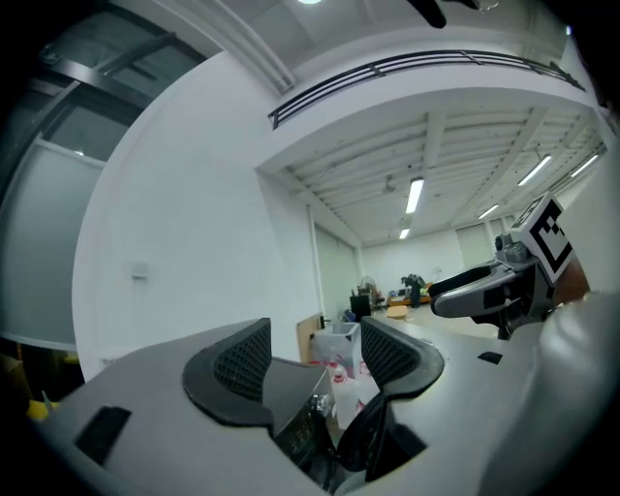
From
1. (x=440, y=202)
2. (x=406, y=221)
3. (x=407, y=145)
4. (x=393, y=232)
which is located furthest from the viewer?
(x=393, y=232)

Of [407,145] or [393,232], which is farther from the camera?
[393,232]

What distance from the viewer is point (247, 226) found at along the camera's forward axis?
1.23m

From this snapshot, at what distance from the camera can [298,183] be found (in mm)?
2067

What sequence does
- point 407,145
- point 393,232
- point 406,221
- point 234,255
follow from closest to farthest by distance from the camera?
point 234,255, point 407,145, point 406,221, point 393,232

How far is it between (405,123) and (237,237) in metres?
2.10

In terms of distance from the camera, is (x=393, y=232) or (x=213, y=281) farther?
(x=393, y=232)

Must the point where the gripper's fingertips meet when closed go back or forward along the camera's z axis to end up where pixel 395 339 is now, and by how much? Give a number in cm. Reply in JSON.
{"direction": "back", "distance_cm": 5.4}

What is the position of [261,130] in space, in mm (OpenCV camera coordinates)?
(-737, -1599, 1624)

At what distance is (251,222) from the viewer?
4.194ft

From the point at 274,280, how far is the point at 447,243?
6288 millimetres

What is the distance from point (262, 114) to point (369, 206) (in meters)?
2.69

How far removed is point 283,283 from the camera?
1.49 m

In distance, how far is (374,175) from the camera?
2095mm

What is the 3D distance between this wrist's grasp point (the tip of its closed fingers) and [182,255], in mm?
1004

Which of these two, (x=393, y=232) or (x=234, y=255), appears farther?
(x=393, y=232)

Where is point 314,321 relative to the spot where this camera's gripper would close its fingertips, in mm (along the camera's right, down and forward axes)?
(-18, 901, 1660)

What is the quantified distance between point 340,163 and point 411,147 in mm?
987

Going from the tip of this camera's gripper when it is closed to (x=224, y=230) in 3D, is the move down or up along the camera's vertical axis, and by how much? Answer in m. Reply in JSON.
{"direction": "up", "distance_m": 0.184}

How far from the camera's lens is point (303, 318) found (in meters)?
1.64

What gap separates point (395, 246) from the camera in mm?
5470

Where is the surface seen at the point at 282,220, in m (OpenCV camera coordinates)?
(-0.392, -0.322, 1.718)

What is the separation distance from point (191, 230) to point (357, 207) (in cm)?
303.2

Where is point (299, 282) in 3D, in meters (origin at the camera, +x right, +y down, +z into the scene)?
(-0.187, 0.433, 1.763)

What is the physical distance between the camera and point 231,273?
0.99 metres

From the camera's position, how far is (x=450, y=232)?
450.3 centimetres

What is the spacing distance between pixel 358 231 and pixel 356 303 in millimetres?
2568
